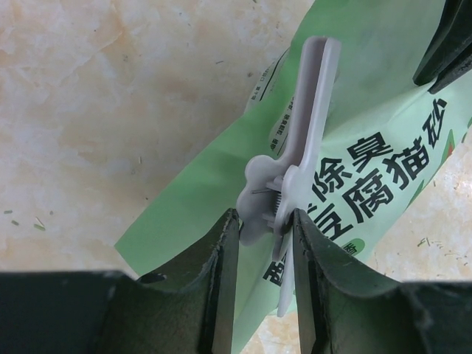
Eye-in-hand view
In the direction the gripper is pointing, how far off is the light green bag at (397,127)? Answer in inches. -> 2 in
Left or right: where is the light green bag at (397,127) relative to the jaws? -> Right
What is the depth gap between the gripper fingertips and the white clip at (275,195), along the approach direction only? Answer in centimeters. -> 1 cm
